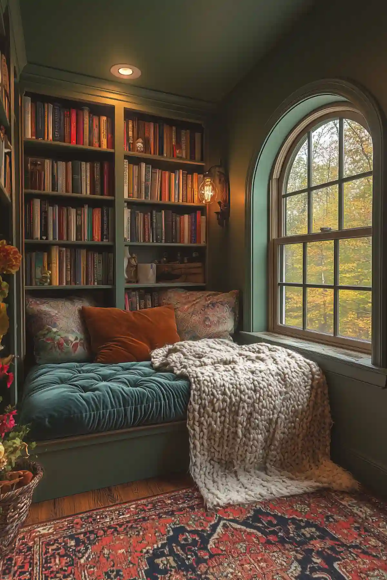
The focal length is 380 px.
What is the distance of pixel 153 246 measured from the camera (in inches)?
126

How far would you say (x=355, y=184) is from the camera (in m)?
2.18

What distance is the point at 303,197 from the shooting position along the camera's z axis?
2.60 metres

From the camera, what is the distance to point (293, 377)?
202 centimetres

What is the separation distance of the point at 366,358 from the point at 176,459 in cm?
113

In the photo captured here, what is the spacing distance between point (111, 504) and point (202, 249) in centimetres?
216

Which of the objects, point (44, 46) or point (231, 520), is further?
point (44, 46)

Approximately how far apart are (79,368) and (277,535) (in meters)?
1.41

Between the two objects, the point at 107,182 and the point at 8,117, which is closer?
the point at 8,117

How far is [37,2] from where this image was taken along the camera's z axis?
2.03m

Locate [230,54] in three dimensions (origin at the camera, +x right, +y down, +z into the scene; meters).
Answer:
(0.25, -1.57, 2.51)

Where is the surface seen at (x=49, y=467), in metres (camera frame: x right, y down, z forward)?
(-0.67, 0.82, 1.75)

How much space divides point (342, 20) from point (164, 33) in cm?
102

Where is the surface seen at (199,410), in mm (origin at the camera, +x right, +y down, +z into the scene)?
(29, 608, 1906)

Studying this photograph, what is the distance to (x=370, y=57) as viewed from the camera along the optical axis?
1834mm

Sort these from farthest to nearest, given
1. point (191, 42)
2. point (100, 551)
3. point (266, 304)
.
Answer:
1. point (266, 304)
2. point (191, 42)
3. point (100, 551)

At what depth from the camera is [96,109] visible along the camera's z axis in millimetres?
2982

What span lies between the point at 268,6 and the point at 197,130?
4.24ft

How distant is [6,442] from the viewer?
1.43 m

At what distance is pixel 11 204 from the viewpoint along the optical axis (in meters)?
2.21

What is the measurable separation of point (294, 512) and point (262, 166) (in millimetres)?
2185

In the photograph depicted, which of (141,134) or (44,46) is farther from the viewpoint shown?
(141,134)

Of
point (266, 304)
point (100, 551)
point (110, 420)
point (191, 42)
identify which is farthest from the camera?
point (266, 304)
